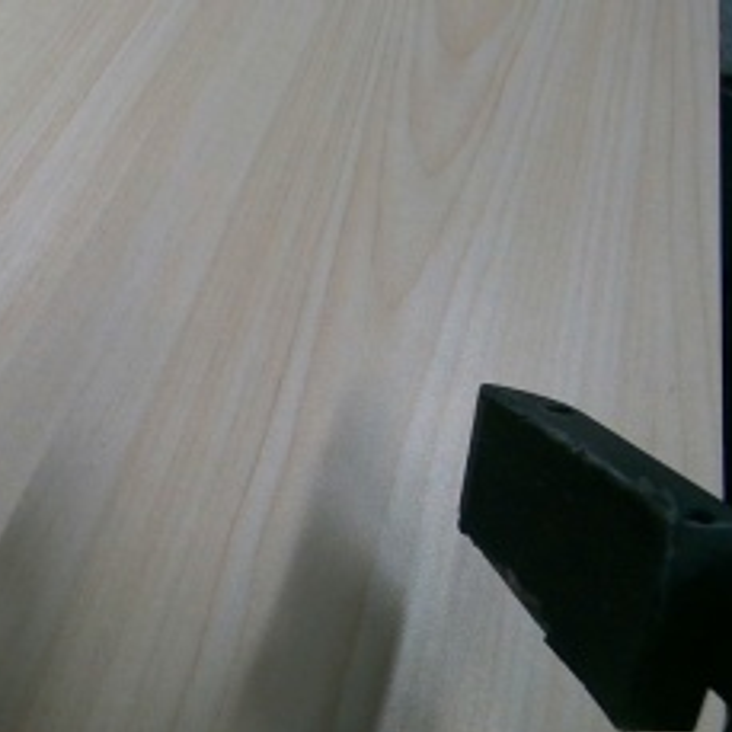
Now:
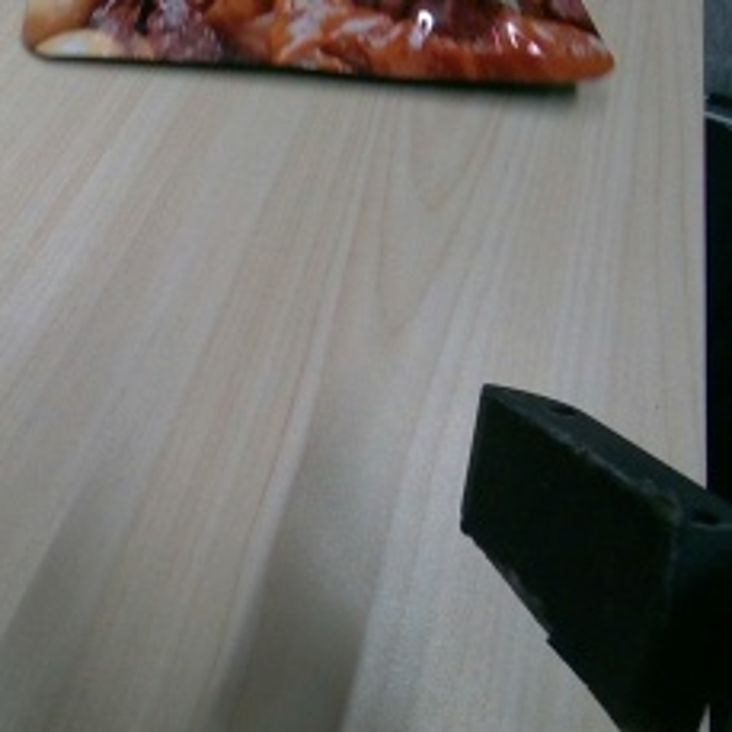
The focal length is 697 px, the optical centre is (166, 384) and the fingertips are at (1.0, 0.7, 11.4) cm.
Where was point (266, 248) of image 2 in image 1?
[252, 216]
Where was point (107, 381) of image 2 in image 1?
[76, 361]
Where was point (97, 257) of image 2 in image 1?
[68, 224]
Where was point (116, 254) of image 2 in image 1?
[89, 220]
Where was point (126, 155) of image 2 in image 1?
[101, 111]
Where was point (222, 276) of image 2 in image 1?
[204, 246]
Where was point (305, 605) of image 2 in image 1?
[293, 607]
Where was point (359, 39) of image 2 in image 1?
out of view
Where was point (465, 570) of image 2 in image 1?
[465, 567]
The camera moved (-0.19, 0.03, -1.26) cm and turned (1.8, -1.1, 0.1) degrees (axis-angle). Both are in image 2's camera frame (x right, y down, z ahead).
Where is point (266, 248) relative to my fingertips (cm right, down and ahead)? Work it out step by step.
Same point in image 1: (252, 216)
Lens distortion: small
Corrected for the turn = (252, 216) rotated by (-1.8, 1.1, -0.1) degrees = (265, 238)
Disparity in y = 238 - 248 = -10 px
Pixels from centre = 238 - 384 = -146 px
Depth = (focal length * move down - pixels from centre * move ahead) / disparity = (697 * 0.03 - (-146) * (-1.26)) / (-10) = (20.91 - 183.96) / (-10) = -163.05 / (-10) = 16.3 cm
Right of the camera = (x - centre x) * depth / focal length = (266 - 166) * 16.3 / 697 = 2.3 cm
Down from the camera = (y - centre y) * depth / focal length = (248 - 384) * 16.3 / 697 = -3.2 cm
Offset = (right, down, depth) - fingertips = (2.3, -3.2, 16.3) - (1.0, 0.7, 11.4) = (1.3, -3.9, 4.9) cm
Would the fingertips close on that exact spot? no
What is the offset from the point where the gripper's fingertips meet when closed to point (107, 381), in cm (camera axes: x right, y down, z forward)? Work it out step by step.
Same point in image 1: (76, 361)
Lens distortion: small
Corrected for the turn = (76, 361) rotated by (-1.8, 1.1, -0.1) degrees = (90, 383)
Disparity in x = 90 - 107 = -17 px
Pixels from centre = 90 - 166 = -76 px
Depth = (focal length * move right - pixels from centre * move ahead) / disparity = (697 * (-0.19) - (-76) * (-1.26)) / (-17) = (-132.43 - 95.76) / (-17) = -228.19 / (-17) = 13.4 cm
Right of the camera = (x - centre x) * depth / focal length = (107 - 166) * 13.4 / 697 = -1.1 cm
Down from the camera = (y - centre y) * depth / focal length = (381 - 384) * 13.4 / 697 = -0.1 cm
Offset = (right, down, depth) - fingertips = (-1.1, -0.1, 13.4) - (1.0, 0.7, 11.4) = (-2.1, -0.8, 2.0) cm
Would the fingertips close on that exact spot? no
